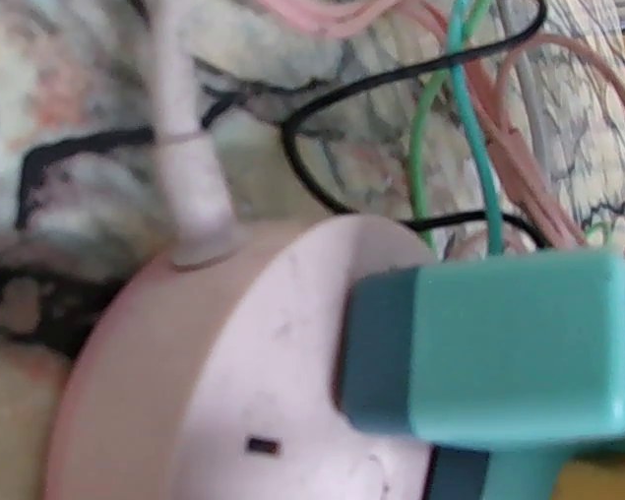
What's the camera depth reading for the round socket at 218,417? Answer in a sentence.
The range from the camera to the round socket at 218,417 is 83 millimeters.
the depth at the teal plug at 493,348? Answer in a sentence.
From the viewpoint of this photo, the teal plug at 493,348 is 85 millimeters away.
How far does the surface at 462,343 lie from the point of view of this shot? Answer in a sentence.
From the look of it, the surface at 462,343 is 88 millimeters from the camera.
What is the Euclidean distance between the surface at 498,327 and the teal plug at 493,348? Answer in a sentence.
Between the surface at 498,327 and the teal plug at 493,348, the distance is 3 millimeters.
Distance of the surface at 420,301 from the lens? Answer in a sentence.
Relative to the camera, the surface at 420,301 sits at a depth of 95 millimeters.
